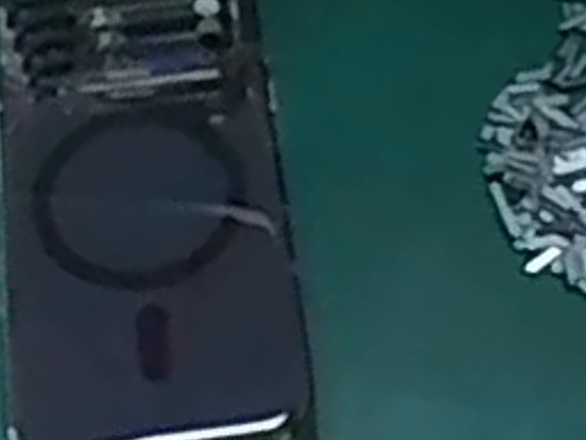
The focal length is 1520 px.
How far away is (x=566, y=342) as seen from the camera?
48.6 cm

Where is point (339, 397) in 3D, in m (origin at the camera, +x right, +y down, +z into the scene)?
(0.015, 0.056, 0.477)

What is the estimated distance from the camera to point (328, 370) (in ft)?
1.585

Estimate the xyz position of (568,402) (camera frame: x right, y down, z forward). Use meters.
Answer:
(0.087, 0.058, 0.475)

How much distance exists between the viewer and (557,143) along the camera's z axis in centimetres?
52.1

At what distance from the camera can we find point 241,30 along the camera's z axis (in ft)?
1.419

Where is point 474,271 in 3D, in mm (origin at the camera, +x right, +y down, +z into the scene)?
(61, 17, 503)

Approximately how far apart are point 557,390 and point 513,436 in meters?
0.021

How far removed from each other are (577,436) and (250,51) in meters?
0.158

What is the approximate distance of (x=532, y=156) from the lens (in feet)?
1.691

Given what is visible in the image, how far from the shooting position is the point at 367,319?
0.493 meters

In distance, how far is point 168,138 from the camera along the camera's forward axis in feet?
1.333

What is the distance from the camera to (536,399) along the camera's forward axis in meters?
0.477

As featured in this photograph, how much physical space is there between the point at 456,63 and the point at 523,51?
1.09 inches

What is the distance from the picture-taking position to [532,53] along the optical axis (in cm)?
58.1
